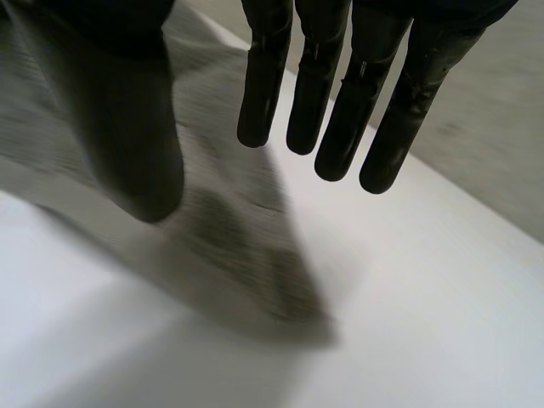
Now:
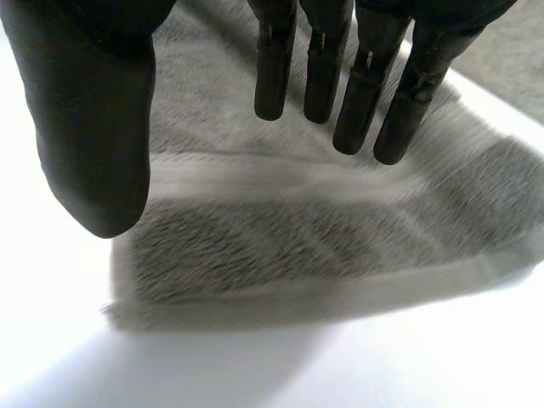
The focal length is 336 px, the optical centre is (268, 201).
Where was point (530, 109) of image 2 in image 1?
[437, 165]
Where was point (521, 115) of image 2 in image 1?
[429, 170]
